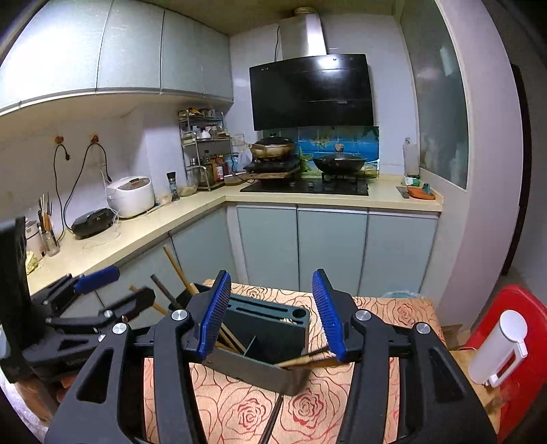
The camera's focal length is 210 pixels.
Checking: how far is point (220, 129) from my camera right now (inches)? 59.3 in.
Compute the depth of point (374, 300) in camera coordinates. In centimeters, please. 46.8 cm.
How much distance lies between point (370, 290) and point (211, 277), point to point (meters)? 0.937 m.
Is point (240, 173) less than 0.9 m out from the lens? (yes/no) No.
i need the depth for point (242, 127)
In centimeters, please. 160.3 cm.
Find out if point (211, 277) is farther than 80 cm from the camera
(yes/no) Yes.
